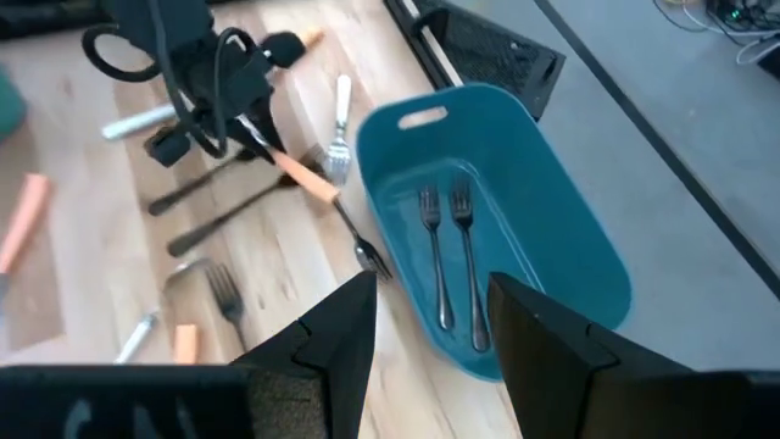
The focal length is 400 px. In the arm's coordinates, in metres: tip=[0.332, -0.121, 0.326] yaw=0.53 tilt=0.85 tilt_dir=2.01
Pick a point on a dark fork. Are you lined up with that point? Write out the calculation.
Dark fork: at (223, 285)
Where the gripper would land if lowered vertically: (372, 392)
Error right in the picture ~ -0.162 m
Error up in the picture ~ 0.101 m
Picture right, in the arm's axes = (cos(yaw), sin(yaw)) = (cos(0.53), sin(0.53)) = (0.863, 0.506)
Picture up, in the arm's axes = (-sin(yaw), cos(yaw)) = (-0.506, 0.863)
Move = error right * picture right + error up * picture up = -0.162 * (0.863, 0.506) + 0.101 * (-0.506, 0.863) = (-0.191, 0.005) m
Goal = tip + move = (0.332, -0.121) + (-0.191, 0.005) = (0.141, -0.116) m
Distance to move = sqrt((-0.191)**2 + 0.005**2) = 0.191 m
Lined up (within 0.02 m)? 0.191 >= 0.02, so no
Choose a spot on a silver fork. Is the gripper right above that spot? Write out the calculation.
Silver fork: at (339, 156)
Where the gripper would land if lowered vertically: (372, 392)
Error right in the picture ~ -0.051 m
Error up in the picture ~ 0.271 m
Picture right, in the arm's axes = (cos(yaw), sin(yaw)) = (cos(0.53), sin(0.53)) = (0.863, 0.506)
Picture up, in the arm's axes = (-sin(yaw), cos(yaw)) = (-0.506, 0.863)
Move = error right * picture right + error up * picture up = -0.051 * (0.863, 0.506) + 0.271 * (-0.506, 0.863) = (-0.181, 0.208) m
Goal = tip + move = (0.332, -0.121) + (-0.181, 0.208) = (0.151, 0.087) m
Distance to move = sqrt((-0.181)**2 + 0.208**2) = 0.276 m
Lined up (within 0.02 m)? 0.276 >= 0.02, so no
